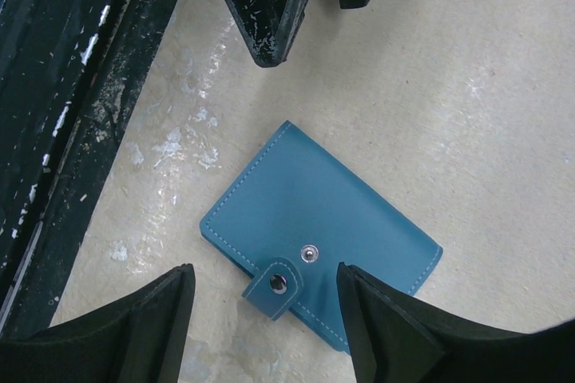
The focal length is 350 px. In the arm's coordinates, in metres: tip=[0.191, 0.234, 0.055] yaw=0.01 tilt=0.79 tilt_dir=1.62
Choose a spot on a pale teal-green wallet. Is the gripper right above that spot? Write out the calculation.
Pale teal-green wallet: pixel (298, 219)
Going straight down, the gripper lands at: (266, 273)
Error right in the image ≈ 0.015 m
Error up in the image ≈ 0.025 m
Image right, in the arm's axes = (cos(yaw), sin(yaw)) = (cos(0.01), sin(0.01)) = (1.000, 0.010)
Image up, in the arm's axes = (-sin(yaw), cos(yaw)) = (-0.010, 1.000)
Move = error right * image right + error up * image up = 0.015 * (1.000, 0.010) + 0.025 * (-0.010, 1.000) = (0.015, 0.025) m
New position = tip + move = (0.191, 0.234) + (0.015, 0.025) = (0.206, 0.259) m
Distance to move = sqrt(0.015^2 + 0.025^2) = 0.029 m
Lined up (within 0.02 m)? 0.029 >= 0.02, so no
